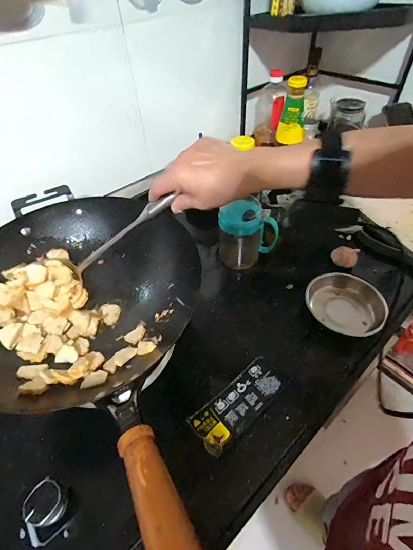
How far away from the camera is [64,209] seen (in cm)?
50.1

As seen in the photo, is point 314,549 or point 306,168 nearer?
point 306,168

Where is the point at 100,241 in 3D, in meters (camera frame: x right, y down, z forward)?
(-0.190, -0.063, 0.526)

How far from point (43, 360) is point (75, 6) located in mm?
546

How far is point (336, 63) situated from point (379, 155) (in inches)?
26.99

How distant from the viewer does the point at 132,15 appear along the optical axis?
0.50 metres

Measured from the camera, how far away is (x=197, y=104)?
29.85 inches

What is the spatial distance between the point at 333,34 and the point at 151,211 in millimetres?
582

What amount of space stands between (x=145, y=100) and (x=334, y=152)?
570mm

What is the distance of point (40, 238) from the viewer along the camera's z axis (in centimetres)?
49.2

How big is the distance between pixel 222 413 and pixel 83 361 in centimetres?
20.1

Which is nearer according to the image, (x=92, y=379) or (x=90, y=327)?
(x=92, y=379)

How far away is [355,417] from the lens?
1.12 meters

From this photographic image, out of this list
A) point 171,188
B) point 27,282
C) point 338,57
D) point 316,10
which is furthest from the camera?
point 338,57

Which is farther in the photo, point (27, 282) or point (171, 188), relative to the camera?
point (27, 282)

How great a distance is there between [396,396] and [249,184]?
3.989ft

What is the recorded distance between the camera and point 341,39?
1.997 feet

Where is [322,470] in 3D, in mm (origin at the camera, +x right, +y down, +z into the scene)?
(375, 626, 1026)

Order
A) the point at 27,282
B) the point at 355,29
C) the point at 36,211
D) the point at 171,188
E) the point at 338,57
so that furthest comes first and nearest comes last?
the point at 338,57, the point at 355,29, the point at 36,211, the point at 27,282, the point at 171,188

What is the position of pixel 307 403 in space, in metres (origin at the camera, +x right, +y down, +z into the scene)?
(0.141, 0.177, 0.434)

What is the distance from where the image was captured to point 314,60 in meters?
0.76

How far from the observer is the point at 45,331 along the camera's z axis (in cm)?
42.4

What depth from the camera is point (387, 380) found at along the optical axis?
3.899 feet
